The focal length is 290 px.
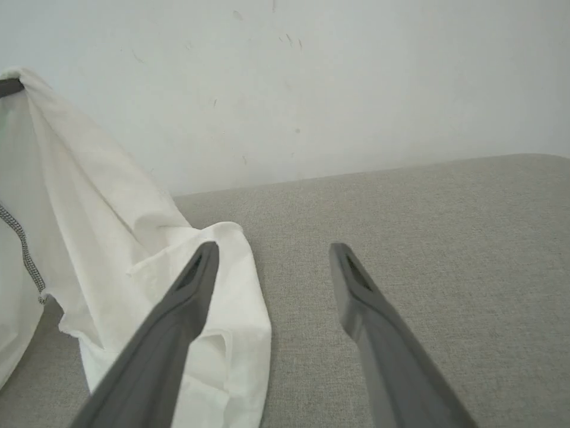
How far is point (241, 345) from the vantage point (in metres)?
0.24

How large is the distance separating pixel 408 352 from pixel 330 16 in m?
0.54

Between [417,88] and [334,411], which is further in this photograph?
[417,88]

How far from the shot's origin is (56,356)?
0.27m

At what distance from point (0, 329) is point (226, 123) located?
1.530 feet

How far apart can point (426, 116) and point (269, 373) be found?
538 mm

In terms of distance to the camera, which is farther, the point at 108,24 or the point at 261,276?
the point at 108,24

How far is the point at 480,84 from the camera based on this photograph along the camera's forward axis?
1.724ft

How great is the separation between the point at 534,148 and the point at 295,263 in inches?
23.44

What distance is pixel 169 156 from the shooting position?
0.64 m

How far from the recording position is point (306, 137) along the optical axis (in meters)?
0.60

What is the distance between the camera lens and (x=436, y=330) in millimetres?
237

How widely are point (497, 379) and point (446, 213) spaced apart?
0.643ft

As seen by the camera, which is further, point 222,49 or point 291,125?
point 291,125

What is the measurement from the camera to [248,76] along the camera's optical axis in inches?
21.01

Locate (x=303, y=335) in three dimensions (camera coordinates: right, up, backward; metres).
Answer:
(0.016, -0.103, -0.249)

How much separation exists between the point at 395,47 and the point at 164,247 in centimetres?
48.7

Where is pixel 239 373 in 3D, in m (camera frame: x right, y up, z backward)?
(-0.035, -0.123, -0.224)

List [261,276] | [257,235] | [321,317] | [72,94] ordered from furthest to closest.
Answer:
[72,94] > [257,235] > [261,276] > [321,317]

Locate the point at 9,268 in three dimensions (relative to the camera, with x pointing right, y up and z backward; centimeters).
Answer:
(-25.5, -5.0, -25.6)

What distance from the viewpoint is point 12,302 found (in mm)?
260

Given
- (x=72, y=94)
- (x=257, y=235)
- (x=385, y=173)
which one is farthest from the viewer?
(x=72, y=94)

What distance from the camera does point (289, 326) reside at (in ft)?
0.84
